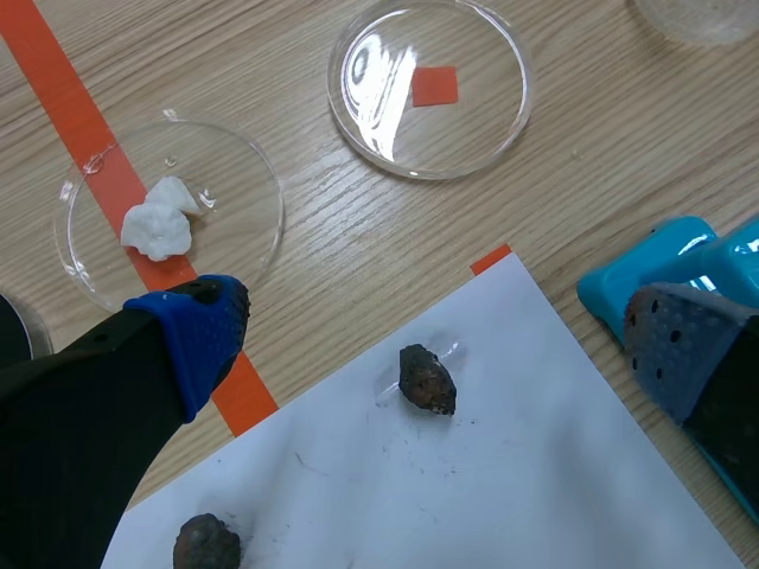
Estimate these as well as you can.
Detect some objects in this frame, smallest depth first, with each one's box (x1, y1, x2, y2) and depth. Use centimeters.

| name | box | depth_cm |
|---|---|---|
| blue plastic tool | [578, 217, 759, 523] | 8.5 |
| dark brown rock | [173, 513, 242, 569] | 16.0 |
| dark brown rock | [398, 344, 457, 415] | 17.5 |
| white paper sheet | [103, 254, 742, 569] | 18.1 |
| white cotton ball | [121, 203, 192, 262] | 18.3 |
| white cotton ball | [145, 175, 202, 215] | 18.8 |
| clear petri dish | [53, 114, 283, 312] | 19.8 |
| clear petri dish | [327, 0, 532, 179] | 21.6 |

